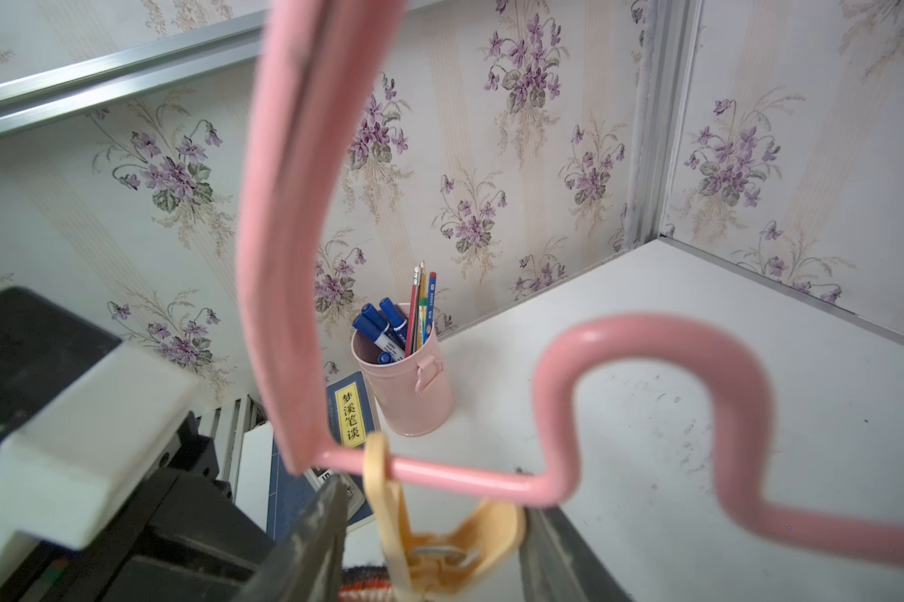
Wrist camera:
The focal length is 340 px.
How far apart are the fingertips and the pen cup located at 410,383? Roughly is fine. Approximately 10 inches
Is the blue book located at 353,421 less than 9 inches from the gripper's fingertips? No
